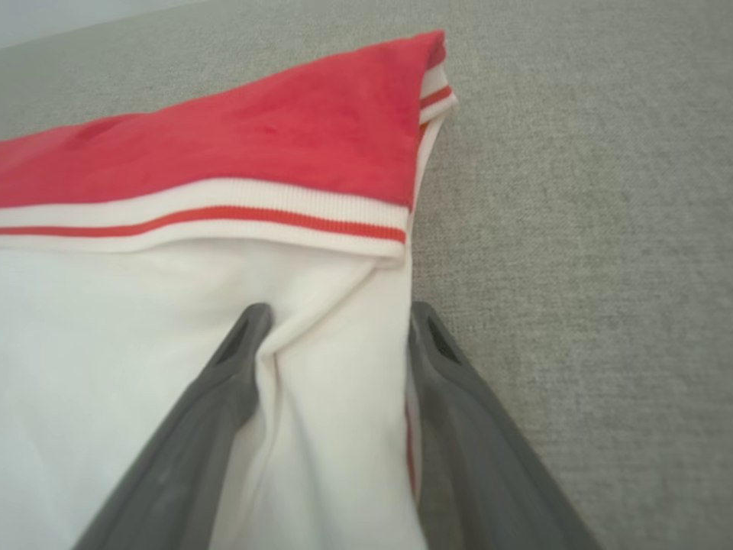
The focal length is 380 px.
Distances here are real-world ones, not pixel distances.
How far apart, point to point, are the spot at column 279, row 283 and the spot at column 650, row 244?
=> 9.7 centimetres.
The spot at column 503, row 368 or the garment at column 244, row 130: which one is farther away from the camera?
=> The garment at column 244, row 130.
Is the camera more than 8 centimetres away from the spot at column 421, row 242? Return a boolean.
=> True
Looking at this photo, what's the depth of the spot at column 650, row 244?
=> 9.8 centimetres.
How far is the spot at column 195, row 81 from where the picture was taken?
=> 17.9 centimetres.
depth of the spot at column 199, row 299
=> 10.0 centimetres.
